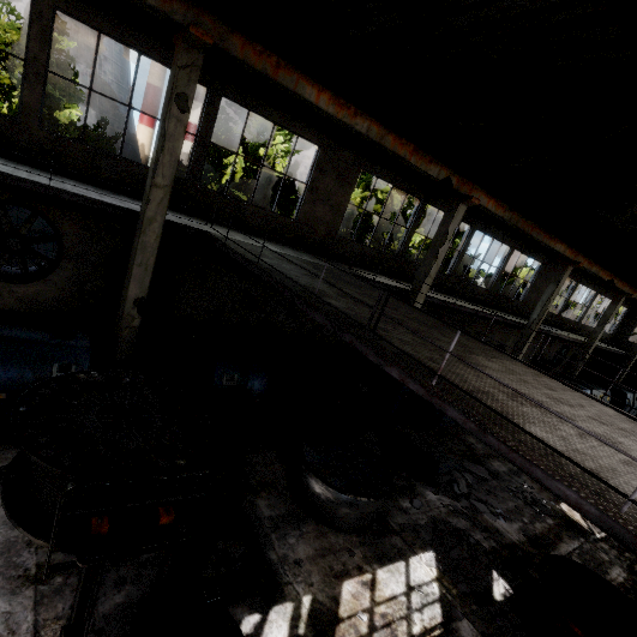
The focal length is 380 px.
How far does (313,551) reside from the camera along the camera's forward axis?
6.57 meters

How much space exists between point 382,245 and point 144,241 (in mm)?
18666

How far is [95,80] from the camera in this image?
6021cm

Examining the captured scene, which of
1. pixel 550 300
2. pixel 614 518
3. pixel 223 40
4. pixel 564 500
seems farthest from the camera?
pixel 550 300

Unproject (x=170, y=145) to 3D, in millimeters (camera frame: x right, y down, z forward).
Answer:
(-3212, -3714, 8360)

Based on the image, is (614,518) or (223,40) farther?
(223,40)

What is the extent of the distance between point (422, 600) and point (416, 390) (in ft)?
14.8

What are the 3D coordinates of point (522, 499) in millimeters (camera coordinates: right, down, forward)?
(5893, 5287, 11201)

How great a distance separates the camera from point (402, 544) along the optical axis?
24.9 ft

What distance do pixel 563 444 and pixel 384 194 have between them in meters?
24.8

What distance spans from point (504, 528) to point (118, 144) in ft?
248

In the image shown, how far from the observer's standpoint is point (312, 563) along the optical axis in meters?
6.32

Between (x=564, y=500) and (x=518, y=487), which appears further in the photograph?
(x=518, y=487)

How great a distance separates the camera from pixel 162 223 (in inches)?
349

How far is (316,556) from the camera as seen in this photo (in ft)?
21.3

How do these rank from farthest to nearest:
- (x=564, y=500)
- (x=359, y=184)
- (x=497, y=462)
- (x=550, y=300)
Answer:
(x=359, y=184), (x=550, y=300), (x=497, y=462), (x=564, y=500)

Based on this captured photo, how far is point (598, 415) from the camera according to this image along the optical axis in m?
5.85

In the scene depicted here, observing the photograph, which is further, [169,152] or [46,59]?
[46,59]

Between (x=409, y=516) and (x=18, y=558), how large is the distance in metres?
7.22

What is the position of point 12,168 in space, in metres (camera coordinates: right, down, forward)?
(-6.62, -3.22, 8.13)

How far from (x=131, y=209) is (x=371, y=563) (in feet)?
29.5

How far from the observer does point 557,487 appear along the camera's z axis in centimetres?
330

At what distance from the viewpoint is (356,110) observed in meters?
10.5
